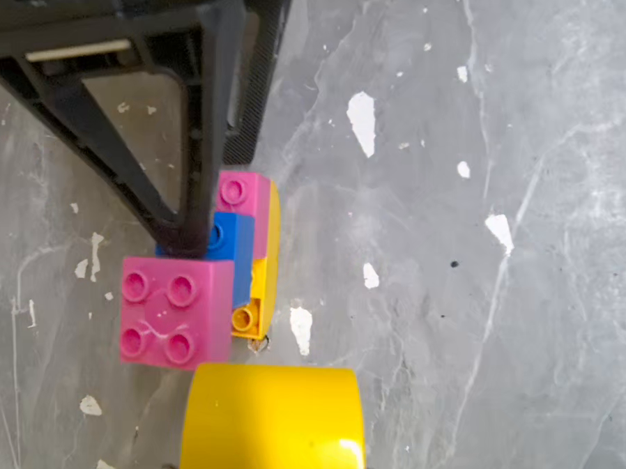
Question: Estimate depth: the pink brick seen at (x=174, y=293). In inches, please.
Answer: 6.1 in.

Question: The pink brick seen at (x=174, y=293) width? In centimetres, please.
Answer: 3.8 cm.

